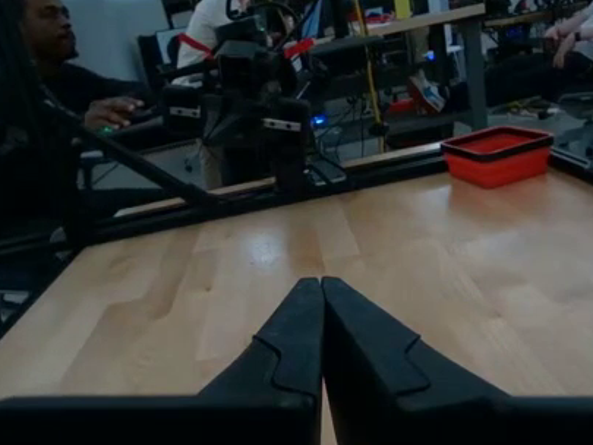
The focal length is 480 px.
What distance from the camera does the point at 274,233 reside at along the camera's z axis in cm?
65.0

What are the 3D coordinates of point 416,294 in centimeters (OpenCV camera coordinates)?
(11.0, 6.7, 44.5)

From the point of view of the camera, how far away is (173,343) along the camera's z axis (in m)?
0.448

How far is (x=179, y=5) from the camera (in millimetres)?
4719

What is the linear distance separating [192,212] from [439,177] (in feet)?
1.273

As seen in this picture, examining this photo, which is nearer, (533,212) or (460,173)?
(533,212)

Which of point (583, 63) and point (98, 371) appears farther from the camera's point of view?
point (583, 63)

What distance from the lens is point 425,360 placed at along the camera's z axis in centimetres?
6.8

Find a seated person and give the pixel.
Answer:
(46,84)

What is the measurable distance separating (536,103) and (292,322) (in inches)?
146.50

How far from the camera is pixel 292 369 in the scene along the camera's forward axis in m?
0.064

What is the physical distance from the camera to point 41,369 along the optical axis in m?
0.445

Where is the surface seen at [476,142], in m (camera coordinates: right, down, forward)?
(0.276, -0.123, 0.742)

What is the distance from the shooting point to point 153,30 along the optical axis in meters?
4.866

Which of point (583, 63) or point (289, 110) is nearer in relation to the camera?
point (289, 110)

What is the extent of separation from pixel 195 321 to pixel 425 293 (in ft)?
0.739

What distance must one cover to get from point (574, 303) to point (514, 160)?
308mm

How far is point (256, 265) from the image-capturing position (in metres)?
0.568
